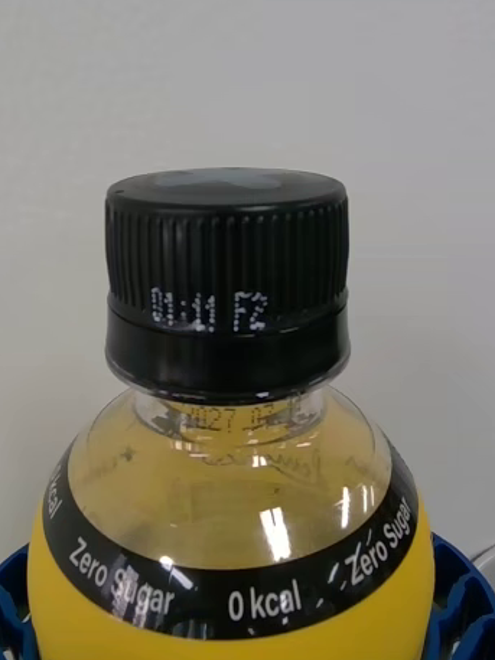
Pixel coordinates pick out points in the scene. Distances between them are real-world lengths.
1. Compute the norm of the vector from the point at 435,48 to the point at 378,264. Tell me briefly.
3.2 inches or so.
2. Would you say the point at 378,264 lies more than 5 inches from where the camera is? Yes or no?
yes
3. Of the two, the point at 459,114 and the point at 487,556, which is closest to the camera? Answer in a sentence.
The point at 459,114 is nearer.
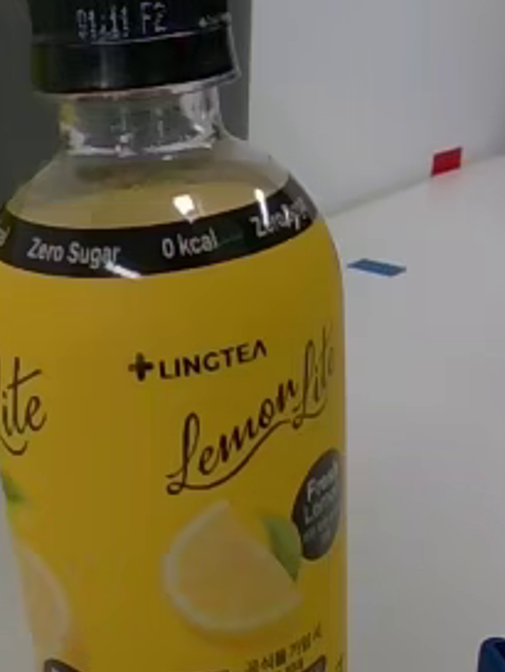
4. Compute the norm of the vector from the small PET bottle near 173,518 to the point at 289,240. Tell me briefly.
1.8 inches or so.
5. Would you say the small PET bottle near 173,518 lies more than 3.8 inches from where the camera is? Yes or no?
yes
6. Of the two, the point at 126,227 and the point at 476,148, which is closest to the camera? Answer in a sentence.
The point at 126,227 is nearer.
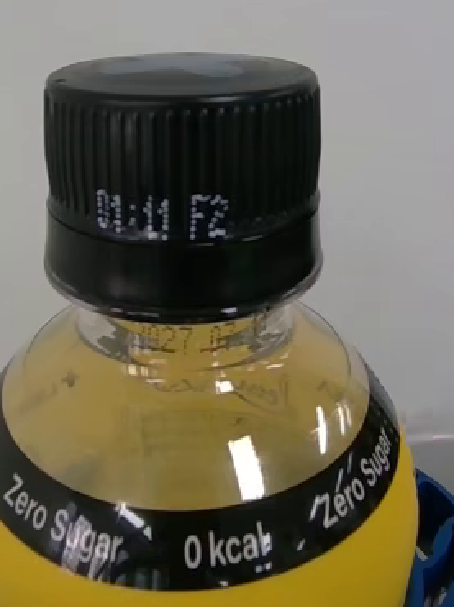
7. Compute the norm of the vector from the point at 436,40 to the point at 443,89. Tell me briefly.
1.0 inches or so.
8. Would you say the point at 436,40 lies more than 15 inches from where the camera is? Yes or no?
no
9. Of the two, the point at 426,297 and the point at 413,164, which is closest to the camera? Answer in a sentence.
The point at 413,164 is nearer.
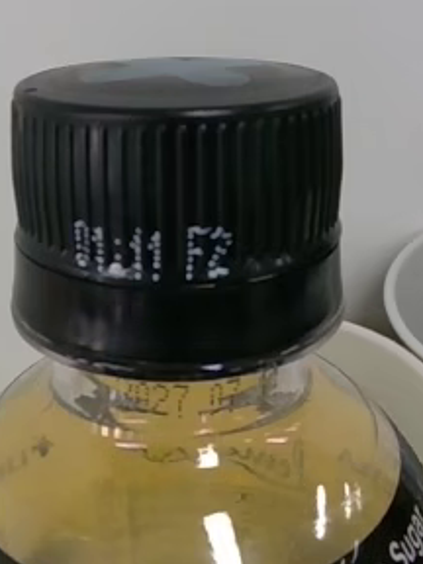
10. Compute the norm of the vector from the point at 375,22 to the point at 6,171. Tell me briefly.
8.4 inches or so.
11. Would you say the point at 6,171 lies more than 30 inches from where the camera is? Yes or no?
no
12. Of the two, the point at 171,245 and the point at 375,22, which is closest to the camera? Answer in a sentence.
The point at 171,245 is nearer.
